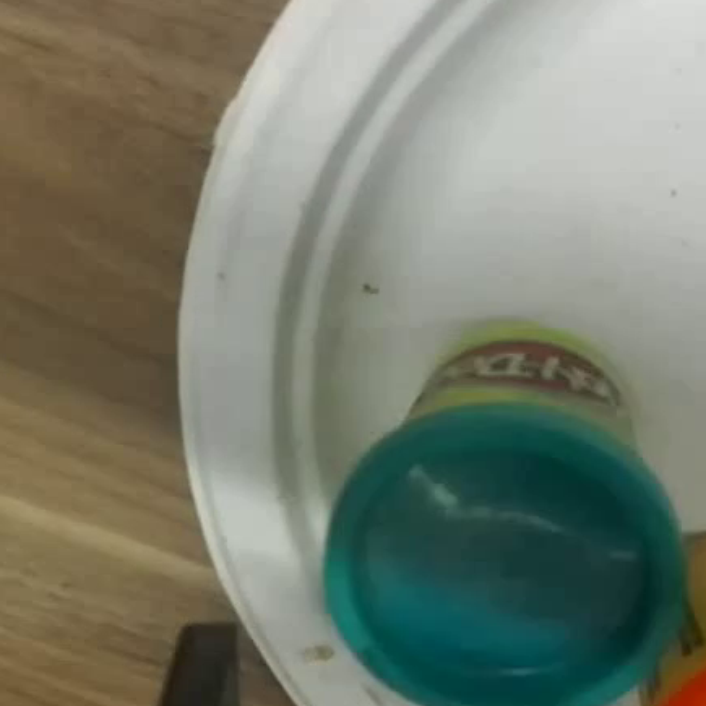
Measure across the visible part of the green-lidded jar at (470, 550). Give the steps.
Actual size: about 4.9 cm
Endpoints: (330, 613), (652, 471)
Size in the image = sqrt((652 - 330)^2 + (613 - 471)^2) = 352 px
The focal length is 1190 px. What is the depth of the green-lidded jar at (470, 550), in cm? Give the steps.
Depth = focal length * actual size / size in the image = 1190 * 4.9 / 352 = 16.6 cm
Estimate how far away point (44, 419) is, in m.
0.224
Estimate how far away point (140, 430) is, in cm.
22.3
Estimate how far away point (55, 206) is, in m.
0.206
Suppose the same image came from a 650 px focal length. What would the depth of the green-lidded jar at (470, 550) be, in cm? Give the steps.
Depth = focal length * actual size / size in the image = 650 * 4.9 / 352 = 9.0 cm
